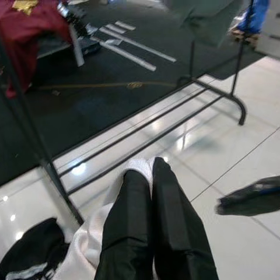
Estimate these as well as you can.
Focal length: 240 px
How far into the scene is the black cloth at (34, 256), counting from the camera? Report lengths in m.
0.794

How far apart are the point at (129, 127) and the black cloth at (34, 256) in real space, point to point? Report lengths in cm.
75.5

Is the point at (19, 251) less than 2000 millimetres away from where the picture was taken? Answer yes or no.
Yes

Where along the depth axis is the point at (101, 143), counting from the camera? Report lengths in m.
1.204

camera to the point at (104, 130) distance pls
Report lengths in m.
1.252

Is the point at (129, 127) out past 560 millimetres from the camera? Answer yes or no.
Yes

